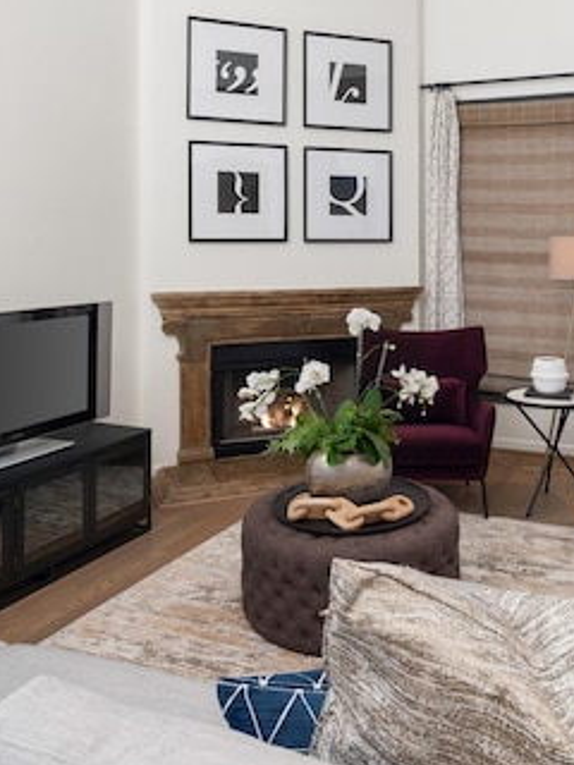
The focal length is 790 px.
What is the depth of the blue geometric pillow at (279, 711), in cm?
112.5
